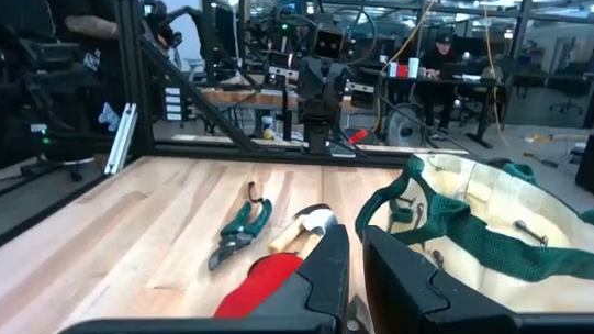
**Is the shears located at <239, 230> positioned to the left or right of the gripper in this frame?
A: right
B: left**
B

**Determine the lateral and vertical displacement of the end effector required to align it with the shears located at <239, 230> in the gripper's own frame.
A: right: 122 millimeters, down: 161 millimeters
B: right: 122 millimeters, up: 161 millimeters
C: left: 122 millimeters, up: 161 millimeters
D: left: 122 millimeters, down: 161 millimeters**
D

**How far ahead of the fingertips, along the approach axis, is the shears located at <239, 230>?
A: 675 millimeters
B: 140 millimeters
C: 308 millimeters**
C

